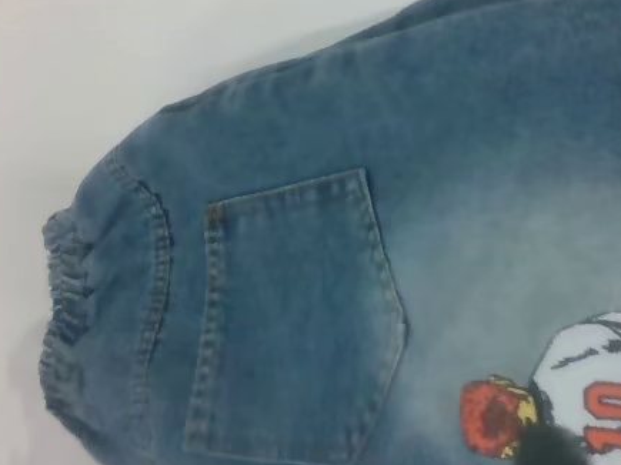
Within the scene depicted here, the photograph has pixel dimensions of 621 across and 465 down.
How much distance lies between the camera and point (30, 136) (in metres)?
0.585

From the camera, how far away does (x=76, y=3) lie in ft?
1.803

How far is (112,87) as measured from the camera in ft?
1.678

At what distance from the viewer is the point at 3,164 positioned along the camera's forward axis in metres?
0.615

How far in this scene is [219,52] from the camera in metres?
0.439

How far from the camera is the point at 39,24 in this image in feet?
1.917
